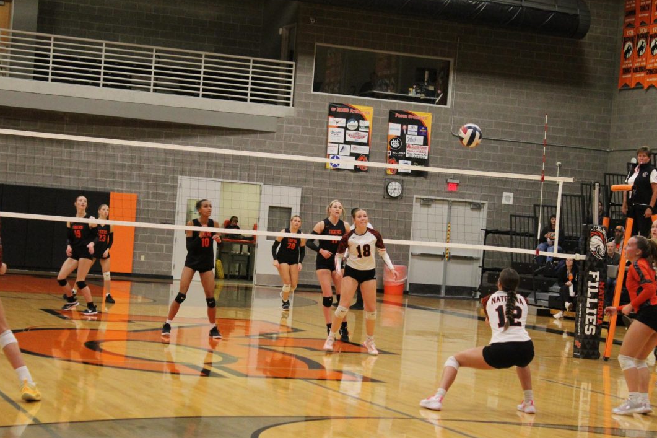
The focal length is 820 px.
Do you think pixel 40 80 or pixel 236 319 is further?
pixel 40 80

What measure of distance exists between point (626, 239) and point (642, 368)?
4160 millimetres

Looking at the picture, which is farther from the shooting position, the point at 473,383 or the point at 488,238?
the point at 488,238

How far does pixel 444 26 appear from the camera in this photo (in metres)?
21.5

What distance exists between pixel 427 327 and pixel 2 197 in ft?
35.1

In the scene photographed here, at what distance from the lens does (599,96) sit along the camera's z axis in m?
22.6

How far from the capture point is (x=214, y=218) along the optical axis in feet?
64.3

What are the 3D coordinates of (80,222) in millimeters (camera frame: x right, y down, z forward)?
(-3519, 53, 11590)

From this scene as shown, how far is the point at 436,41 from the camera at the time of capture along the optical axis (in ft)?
70.4

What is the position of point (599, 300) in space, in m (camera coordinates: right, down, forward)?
(3.81, 1.15, 11.61)

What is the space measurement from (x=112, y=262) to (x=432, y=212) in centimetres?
820

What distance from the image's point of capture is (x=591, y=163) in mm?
22581

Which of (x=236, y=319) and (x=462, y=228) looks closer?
(x=236, y=319)

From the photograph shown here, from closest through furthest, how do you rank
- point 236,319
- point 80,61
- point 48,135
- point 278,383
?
1. point 278,383
2. point 48,135
3. point 236,319
4. point 80,61

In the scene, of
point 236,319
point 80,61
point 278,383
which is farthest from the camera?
point 80,61

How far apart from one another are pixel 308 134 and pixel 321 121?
47cm

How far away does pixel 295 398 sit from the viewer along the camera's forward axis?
23.4 feet

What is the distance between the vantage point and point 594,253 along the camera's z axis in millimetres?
11506

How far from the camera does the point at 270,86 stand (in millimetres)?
22416

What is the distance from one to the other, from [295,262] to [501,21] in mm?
8882

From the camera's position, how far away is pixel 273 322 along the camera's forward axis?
12.8 m

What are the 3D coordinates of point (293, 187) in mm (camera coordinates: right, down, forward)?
(-859, -782, 20322)

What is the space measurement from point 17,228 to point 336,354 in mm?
11861
